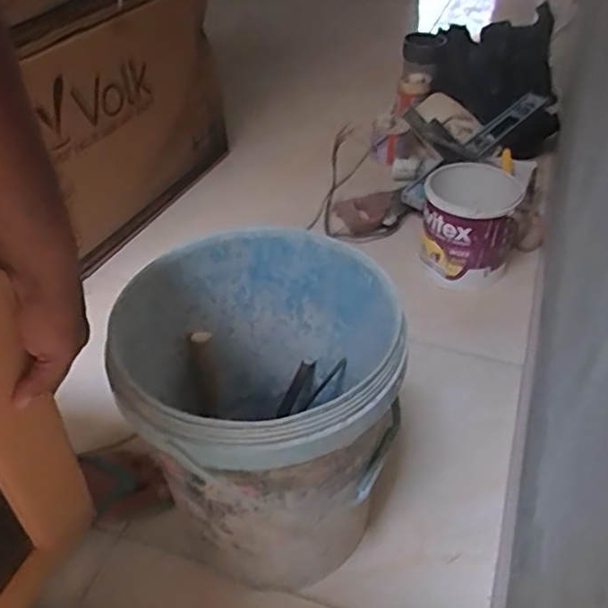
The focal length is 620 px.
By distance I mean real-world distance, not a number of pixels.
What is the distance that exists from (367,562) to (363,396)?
0.370 meters

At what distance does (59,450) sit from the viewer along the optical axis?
2.021 feet

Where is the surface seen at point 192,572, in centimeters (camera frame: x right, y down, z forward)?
(-14.7, 35.4, 82.3)

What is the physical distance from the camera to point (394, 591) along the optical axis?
2.635 feet

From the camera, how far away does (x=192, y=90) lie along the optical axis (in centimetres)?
149.4

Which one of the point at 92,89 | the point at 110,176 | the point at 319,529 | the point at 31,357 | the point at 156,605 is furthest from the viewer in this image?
the point at 110,176

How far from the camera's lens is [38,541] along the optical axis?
25.64 inches

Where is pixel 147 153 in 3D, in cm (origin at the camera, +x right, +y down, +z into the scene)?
(-38.2, -36.8, 154.5)

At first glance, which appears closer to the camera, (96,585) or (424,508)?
(96,585)

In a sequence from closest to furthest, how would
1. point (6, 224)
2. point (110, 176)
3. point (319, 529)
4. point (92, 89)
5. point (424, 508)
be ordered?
point (6, 224), point (319, 529), point (424, 508), point (92, 89), point (110, 176)

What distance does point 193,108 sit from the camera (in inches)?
59.08

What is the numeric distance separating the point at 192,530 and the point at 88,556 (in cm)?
13.8

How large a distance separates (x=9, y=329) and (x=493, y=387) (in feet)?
2.553

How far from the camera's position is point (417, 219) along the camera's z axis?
1.420 m

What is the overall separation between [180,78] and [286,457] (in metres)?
1.146

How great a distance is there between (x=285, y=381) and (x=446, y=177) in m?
0.575

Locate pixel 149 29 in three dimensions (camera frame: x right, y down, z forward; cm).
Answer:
(-34.3, -61.0, 140.7)

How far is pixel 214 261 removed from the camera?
784 mm

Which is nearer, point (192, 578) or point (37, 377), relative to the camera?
point (37, 377)

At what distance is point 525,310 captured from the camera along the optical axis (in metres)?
1.129

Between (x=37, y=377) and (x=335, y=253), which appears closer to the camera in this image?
(x=37, y=377)

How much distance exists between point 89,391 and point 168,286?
297 mm

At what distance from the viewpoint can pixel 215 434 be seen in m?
0.553
